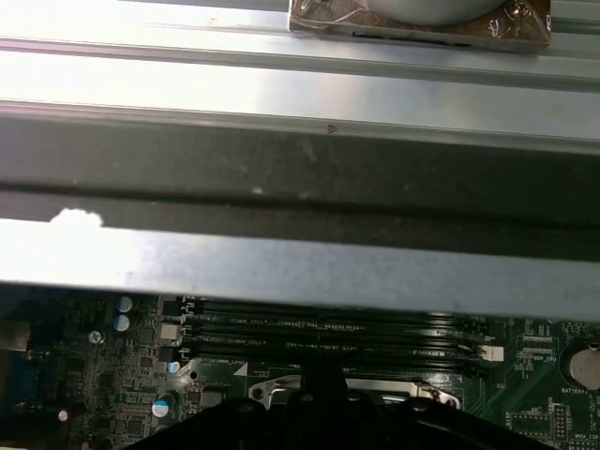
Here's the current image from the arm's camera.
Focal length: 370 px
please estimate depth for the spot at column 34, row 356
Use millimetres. Roughly 178 mm.
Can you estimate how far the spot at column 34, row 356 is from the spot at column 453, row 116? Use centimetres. It's about 26.2 cm.
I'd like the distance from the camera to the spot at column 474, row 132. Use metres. Close to 0.226 m.
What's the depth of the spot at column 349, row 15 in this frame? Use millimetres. Close to 223 mm.
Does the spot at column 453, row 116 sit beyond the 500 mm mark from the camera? no
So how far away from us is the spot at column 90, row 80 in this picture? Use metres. Depth: 0.225 m.
